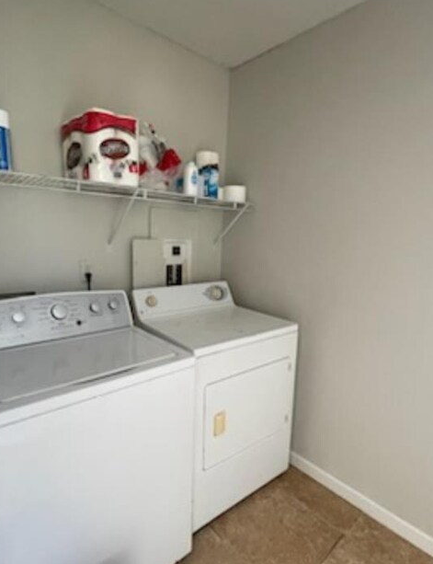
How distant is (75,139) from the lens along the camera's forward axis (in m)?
1.53

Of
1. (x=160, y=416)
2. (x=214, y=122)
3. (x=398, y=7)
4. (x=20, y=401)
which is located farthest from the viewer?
(x=214, y=122)

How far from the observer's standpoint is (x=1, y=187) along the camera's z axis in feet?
4.99

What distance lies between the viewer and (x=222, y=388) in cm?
153

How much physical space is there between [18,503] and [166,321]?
994 mm

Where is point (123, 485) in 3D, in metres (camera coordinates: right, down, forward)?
(-0.32, 0.70, 1.18)

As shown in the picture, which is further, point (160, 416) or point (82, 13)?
point (82, 13)

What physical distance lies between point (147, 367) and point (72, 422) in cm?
29

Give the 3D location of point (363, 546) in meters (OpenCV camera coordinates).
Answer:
(0.66, 1.20, 1.54)

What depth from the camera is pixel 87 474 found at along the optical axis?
109cm

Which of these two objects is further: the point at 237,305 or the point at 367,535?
the point at 237,305

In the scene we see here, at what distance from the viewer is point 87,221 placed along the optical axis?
5.85 ft

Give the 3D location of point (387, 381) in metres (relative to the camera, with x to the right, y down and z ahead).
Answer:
(0.80, 0.47, 1.63)

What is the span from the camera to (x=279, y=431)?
1874 mm

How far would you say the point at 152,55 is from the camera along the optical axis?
6.32 ft

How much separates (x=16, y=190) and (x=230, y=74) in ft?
5.06

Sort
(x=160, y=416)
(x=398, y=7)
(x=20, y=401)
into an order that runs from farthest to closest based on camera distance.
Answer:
(x=398, y=7) > (x=160, y=416) > (x=20, y=401)

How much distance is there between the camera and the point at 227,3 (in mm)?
1683

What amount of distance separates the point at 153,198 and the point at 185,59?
35.1 inches

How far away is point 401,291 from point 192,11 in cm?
167

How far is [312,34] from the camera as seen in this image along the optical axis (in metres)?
1.84

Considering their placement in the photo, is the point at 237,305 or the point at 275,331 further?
the point at 237,305

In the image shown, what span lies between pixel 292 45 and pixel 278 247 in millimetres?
1083
